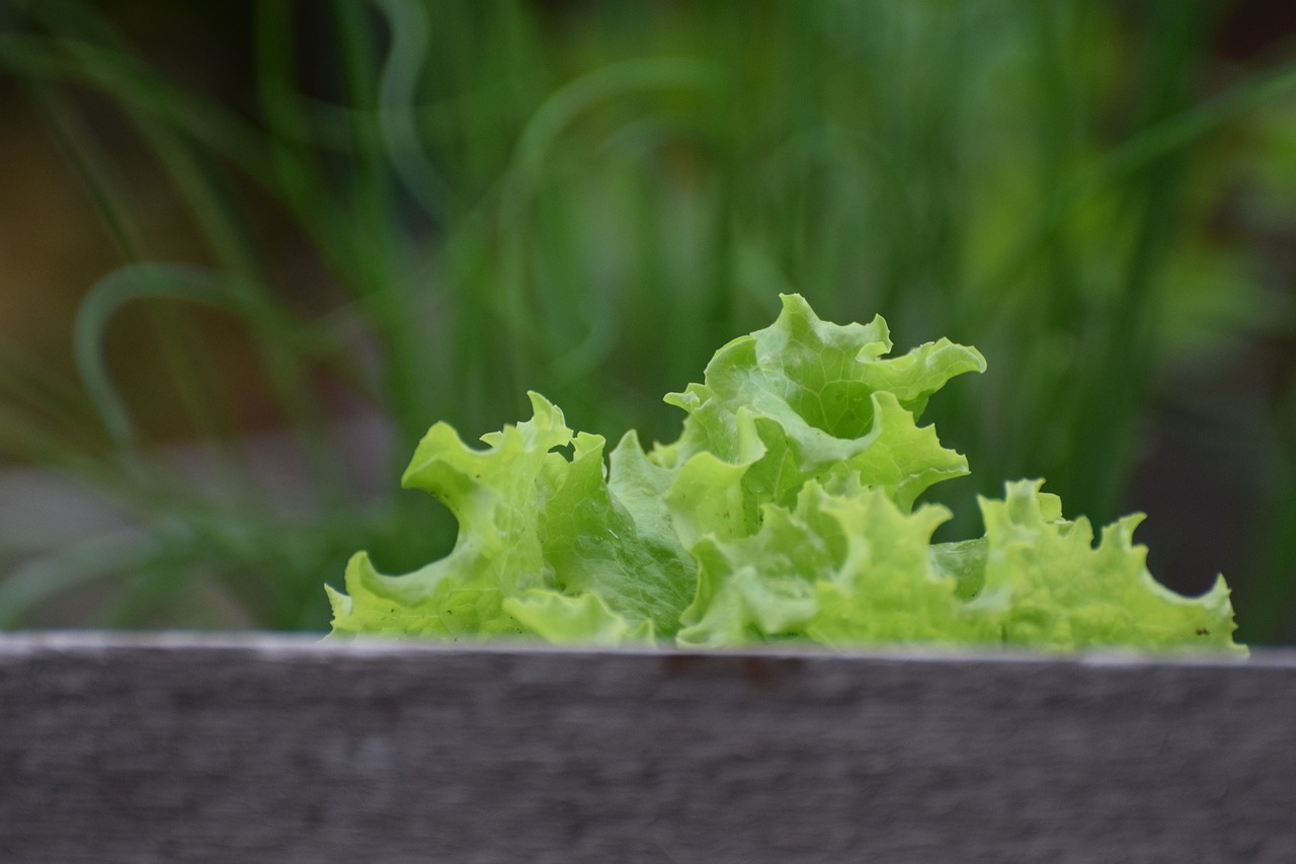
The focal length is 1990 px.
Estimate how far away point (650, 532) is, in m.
0.46
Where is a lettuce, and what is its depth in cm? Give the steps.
Position in the image: (767, 522)
Edges: (359, 554), (1221, 580)
Span in pixels = √((1221 - 359)² + (580 - 554)²) = 862 px
Physical span ≈ 19.0 cm
Depth = focal length · physical span / span in pixels = 1990 · 19.0 / 862 = 43.9 cm
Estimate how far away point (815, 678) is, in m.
0.39
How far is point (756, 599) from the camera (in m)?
0.41
